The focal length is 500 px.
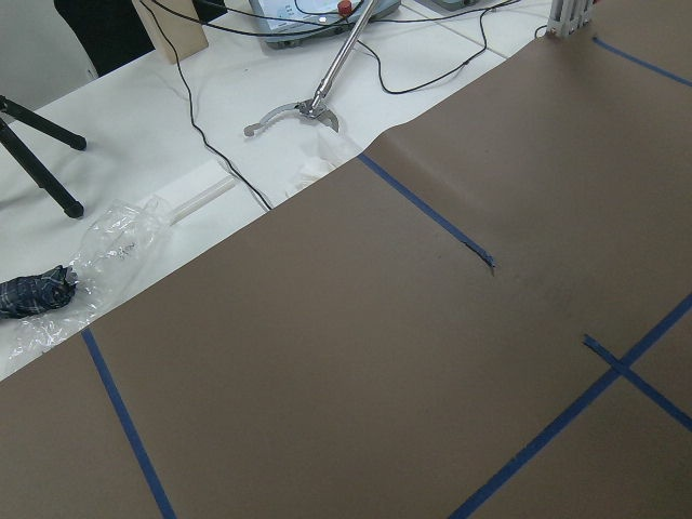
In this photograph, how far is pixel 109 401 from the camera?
51.2 cm

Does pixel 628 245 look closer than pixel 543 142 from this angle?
Yes

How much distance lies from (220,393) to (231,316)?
0.286 ft

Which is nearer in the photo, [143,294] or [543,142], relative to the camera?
[143,294]

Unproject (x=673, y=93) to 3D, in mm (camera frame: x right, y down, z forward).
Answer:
(429, -222, 658)

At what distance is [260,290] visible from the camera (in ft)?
1.858

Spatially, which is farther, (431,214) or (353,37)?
(353,37)

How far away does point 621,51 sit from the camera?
2.360ft

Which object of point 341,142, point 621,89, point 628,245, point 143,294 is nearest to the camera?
point 628,245

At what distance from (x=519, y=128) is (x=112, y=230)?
61.4 centimetres

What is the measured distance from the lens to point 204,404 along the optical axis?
496mm

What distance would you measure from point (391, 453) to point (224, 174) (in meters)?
0.559

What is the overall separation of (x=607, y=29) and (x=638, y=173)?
0.989 feet

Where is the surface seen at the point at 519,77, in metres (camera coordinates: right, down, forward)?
(0.247, -0.264, 0.717)

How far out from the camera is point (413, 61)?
0.947 meters

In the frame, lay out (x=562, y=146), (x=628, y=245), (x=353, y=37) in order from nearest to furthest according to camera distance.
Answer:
(x=628, y=245) < (x=562, y=146) < (x=353, y=37)

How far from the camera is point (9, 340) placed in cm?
67.8

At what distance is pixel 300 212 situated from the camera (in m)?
0.626

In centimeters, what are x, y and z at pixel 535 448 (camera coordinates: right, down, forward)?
(16.2, 15.9, 43.1)

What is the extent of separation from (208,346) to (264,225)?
0.167m

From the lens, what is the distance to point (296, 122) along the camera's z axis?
89.1 cm

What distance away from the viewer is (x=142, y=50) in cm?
117.1

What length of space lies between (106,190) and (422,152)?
0.545m
